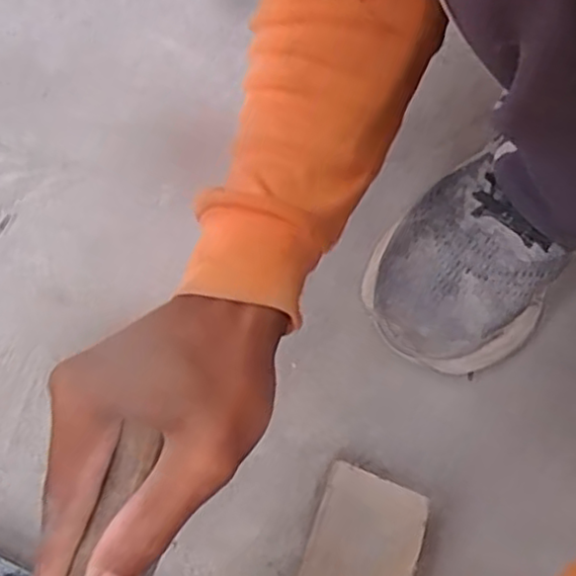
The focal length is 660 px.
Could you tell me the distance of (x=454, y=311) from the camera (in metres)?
0.42

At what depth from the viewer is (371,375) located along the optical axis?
0.48 metres

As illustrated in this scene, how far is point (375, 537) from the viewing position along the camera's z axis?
1.264ft

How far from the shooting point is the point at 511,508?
428mm

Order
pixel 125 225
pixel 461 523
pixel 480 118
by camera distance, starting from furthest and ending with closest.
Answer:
pixel 480 118
pixel 125 225
pixel 461 523

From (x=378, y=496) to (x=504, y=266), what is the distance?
16.2 cm

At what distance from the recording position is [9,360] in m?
0.46

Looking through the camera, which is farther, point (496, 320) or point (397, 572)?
point (496, 320)

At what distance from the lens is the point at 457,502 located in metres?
0.43

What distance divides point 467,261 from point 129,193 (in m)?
0.26

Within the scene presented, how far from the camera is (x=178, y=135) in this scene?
0.52 metres

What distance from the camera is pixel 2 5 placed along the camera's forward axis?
59.8 centimetres

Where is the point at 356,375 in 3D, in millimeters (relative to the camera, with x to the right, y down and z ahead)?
(48, 62, 484)

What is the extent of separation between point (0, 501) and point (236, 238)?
0.26 meters

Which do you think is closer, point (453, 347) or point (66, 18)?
point (453, 347)

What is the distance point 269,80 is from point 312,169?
5.4 centimetres

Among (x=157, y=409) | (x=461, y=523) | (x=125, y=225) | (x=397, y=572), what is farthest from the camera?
(x=125, y=225)

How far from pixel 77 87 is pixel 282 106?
0.32m

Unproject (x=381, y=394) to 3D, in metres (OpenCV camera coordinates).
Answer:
(0.063, 0.071, 0.462)

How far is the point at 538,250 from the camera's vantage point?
0.43 metres

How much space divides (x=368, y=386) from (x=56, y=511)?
0.874 feet

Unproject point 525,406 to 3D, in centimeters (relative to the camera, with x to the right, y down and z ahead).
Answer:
(15.6, 7.7, 45.2)

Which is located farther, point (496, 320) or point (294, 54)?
point (496, 320)
